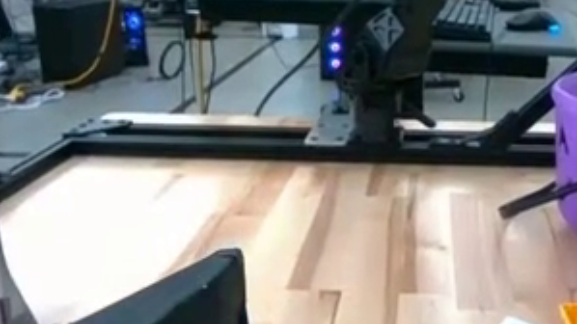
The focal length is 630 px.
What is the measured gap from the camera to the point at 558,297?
44.5cm

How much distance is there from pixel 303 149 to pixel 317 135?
0.098 feet

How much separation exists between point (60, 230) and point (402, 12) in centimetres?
38.4

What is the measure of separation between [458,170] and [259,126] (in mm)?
268

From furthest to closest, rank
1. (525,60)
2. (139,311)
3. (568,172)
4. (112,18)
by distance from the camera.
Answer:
(112,18) > (525,60) > (568,172) > (139,311)

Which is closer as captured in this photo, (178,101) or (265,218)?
(265,218)

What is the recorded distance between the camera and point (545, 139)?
28.60 inches

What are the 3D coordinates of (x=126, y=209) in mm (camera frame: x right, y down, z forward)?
(-152, 46, 650)

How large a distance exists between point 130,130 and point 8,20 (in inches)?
183.46

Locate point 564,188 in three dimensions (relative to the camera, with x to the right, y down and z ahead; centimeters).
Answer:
(22.5, 2.2, 48.0)

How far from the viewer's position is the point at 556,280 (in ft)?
1.527

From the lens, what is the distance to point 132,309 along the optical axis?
0.283 feet

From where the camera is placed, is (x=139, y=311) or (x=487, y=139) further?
(x=487, y=139)

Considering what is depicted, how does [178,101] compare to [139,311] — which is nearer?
[139,311]

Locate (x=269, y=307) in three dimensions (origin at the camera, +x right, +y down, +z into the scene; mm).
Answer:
(-12, 107, 468)

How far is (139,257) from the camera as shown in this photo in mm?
558

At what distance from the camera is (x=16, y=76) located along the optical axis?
4708 millimetres

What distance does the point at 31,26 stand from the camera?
17.234ft

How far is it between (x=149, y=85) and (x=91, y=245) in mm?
4220

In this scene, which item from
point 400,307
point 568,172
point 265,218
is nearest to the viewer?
point 400,307

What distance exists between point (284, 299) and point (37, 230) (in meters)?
0.265

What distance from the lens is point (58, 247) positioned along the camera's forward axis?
0.584 metres

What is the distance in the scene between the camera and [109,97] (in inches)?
172.93
